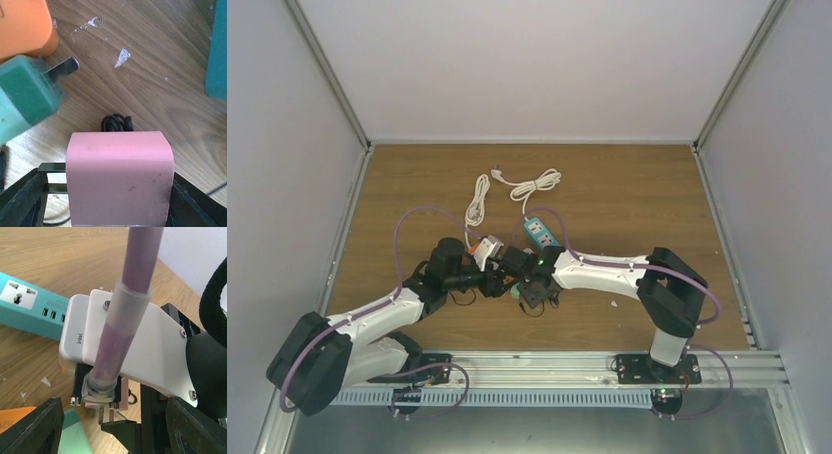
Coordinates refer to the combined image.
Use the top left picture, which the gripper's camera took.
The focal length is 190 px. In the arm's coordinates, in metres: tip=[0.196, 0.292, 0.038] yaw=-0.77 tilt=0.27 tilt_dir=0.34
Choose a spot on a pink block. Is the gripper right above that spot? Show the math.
Pink block: at (119, 170)
Where the gripper would land: (102, 177)
Error right in the picture ~ 0.004 m
Error up in the picture ~ 0.015 m
Picture right, in the arm's axes = (cos(yaw), sin(yaw)) = (cos(-0.77), sin(-0.77)) = (0.718, -0.696)
Picture up, in the arm's axes = (-sin(yaw), cos(yaw)) = (0.696, 0.718)
Move = error right * picture right + error up * picture up = 0.004 * (0.718, -0.696) + 0.015 * (0.696, 0.718) = (0.013, 0.008) m
New position = tip + move = (0.196, 0.292) + (0.013, 0.008) = (0.209, 0.300) m
Distance to move = sqrt(0.013**2 + 0.008**2) = 0.015 m
Lined up (within 0.02 m)? 0.015 < 0.02, so yes
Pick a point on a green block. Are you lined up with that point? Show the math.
Green block: at (1, 109)
Where the gripper would land: (102, 177)
Error right in the picture ~ -0.040 m
Error up in the picture ~ 0.040 m
Picture right, in the arm's axes = (cos(yaw), sin(yaw)) = (cos(-0.77), sin(-0.77)) = (0.718, -0.696)
Picture up, in the arm's axes = (-sin(yaw), cos(yaw)) = (0.696, 0.718)
Move = error right * picture right + error up * picture up = -0.040 * (0.718, -0.696) + 0.040 * (0.696, 0.718) = (-0.001, 0.057) m
New position = tip + move = (0.196, 0.292) + (-0.001, 0.057) = (0.195, 0.349) m
Distance to move = sqrt((-0.001)**2 + 0.057**2) = 0.057 m
Lined up (within 0.02 m)? 0.057 >= 0.02, so no
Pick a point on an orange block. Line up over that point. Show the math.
Orange block: at (1, 28)
Where the gripper would land: (102, 177)
Error right in the picture ~ -0.040 m
Error up in the picture ~ 0.070 m
Picture right, in the arm's axes = (cos(yaw), sin(yaw)) = (cos(-0.77), sin(-0.77)) = (0.718, -0.696)
Picture up, in the arm's axes = (-sin(yaw), cos(yaw)) = (0.696, 0.718)
Move = error right * picture right + error up * picture up = -0.040 * (0.718, -0.696) + 0.070 * (0.696, 0.718) = (0.020, 0.078) m
New position = tip + move = (0.196, 0.292) + (0.020, 0.078) = (0.216, 0.370) m
Distance to move = sqrt(0.020**2 + 0.078**2) = 0.081 m
Already lined up (within 0.02 m)? 0.081 >= 0.02, so no
